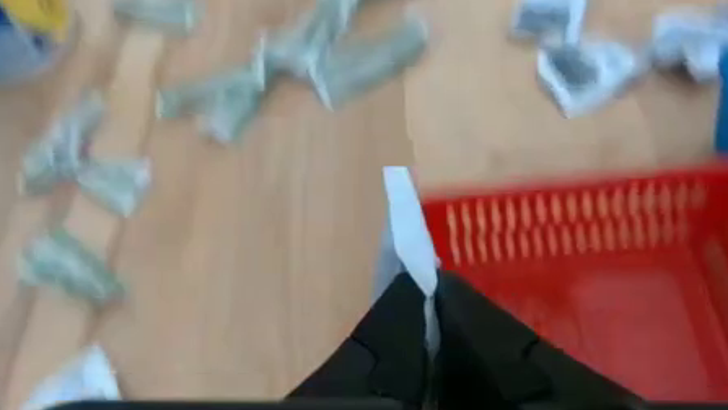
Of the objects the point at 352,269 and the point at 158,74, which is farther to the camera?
the point at 158,74

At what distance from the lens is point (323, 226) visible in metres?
0.314

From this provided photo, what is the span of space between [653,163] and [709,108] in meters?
0.052

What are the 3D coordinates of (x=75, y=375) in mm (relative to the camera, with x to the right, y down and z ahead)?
(-159, 94, 291)

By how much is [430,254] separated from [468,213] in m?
0.149

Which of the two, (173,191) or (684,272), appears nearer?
(684,272)

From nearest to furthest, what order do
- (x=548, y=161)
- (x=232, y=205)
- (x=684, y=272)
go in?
(x=684, y=272) → (x=548, y=161) → (x=232, y=205)

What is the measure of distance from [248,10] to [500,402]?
42.9 centimetres

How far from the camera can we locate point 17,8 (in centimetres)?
40.8

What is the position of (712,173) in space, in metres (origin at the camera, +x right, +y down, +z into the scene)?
(0.150, -0.014, 0.223)

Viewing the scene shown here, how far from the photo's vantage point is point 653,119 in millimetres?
306

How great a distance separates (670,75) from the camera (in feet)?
1.049

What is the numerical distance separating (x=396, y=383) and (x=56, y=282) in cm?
33.3

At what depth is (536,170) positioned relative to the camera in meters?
0.305

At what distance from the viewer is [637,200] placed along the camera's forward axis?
0.239 m

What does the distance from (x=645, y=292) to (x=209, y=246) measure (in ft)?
0.794

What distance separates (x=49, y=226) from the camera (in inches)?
13.97

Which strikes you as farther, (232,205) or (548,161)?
(232,205)

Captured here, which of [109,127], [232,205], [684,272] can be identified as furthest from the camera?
[109,127]

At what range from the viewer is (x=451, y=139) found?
1.074ft

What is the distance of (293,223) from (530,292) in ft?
0.461

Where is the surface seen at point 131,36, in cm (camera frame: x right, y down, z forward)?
(-19.7, -14.3, 44.6)

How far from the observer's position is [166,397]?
0.915 feet
